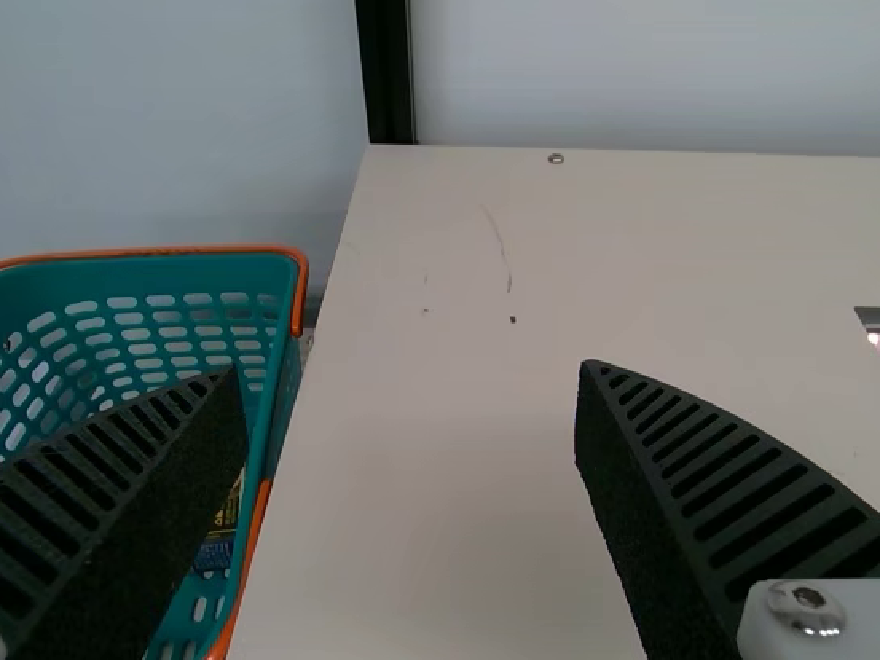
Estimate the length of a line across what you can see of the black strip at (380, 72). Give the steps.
Actual size: about 3.9 cm
Endpoints: (362, 73), (410, 71)
Size in the image = sqrt((410 - 362)^2 + (73 - 71)^2) = 48 px
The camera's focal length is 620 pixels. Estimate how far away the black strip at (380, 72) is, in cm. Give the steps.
Distance from the camera = focal length * actual size / size in the image = 620 * 3.9 / 48 = 50.4 cm
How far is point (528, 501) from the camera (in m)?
0.320
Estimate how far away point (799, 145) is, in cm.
58.5
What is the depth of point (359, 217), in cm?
48.0
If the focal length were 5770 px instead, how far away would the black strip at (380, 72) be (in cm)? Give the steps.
Distance from the camera = focal length * actual size / size in the image = 5770 * 3.9 / 48 = 468.8 cm
